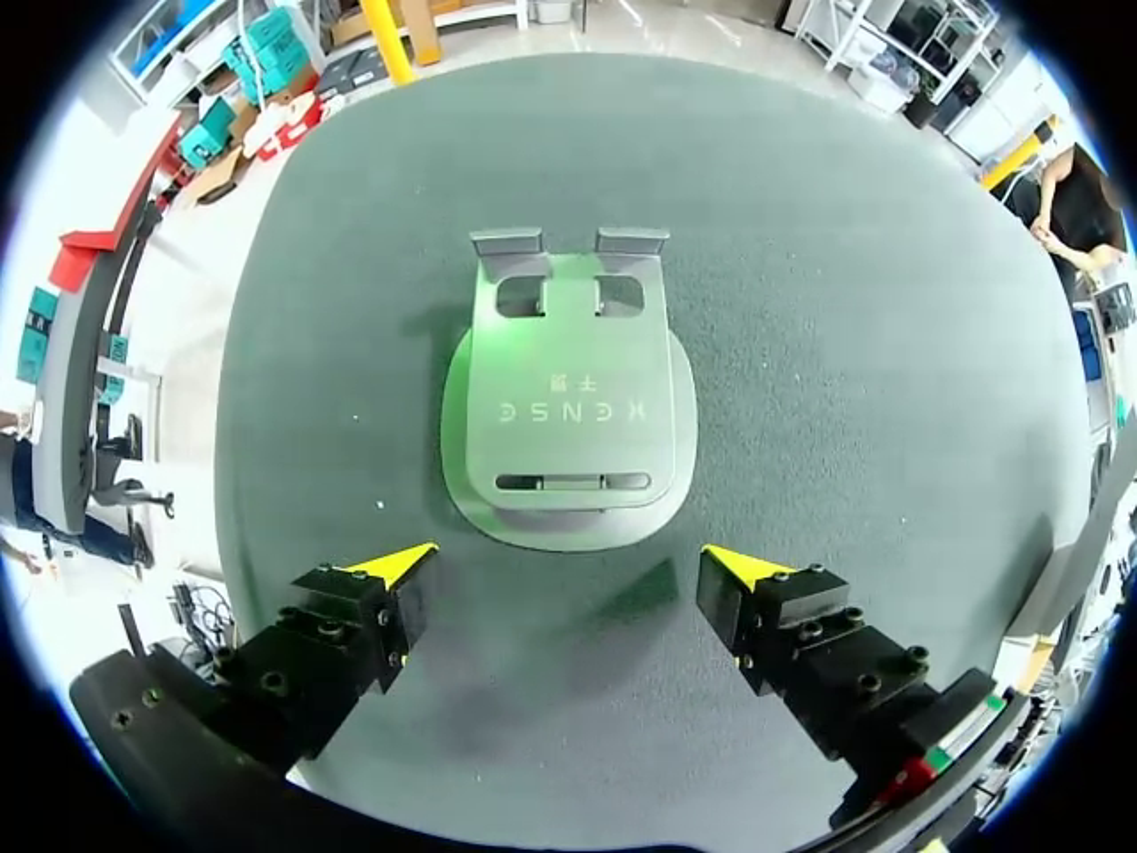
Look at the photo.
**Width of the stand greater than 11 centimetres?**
No

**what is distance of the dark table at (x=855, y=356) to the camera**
About 12.6 centimetres

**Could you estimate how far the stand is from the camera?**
About 10.3 centimetres

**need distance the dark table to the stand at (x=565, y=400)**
About 12.7 centimetres

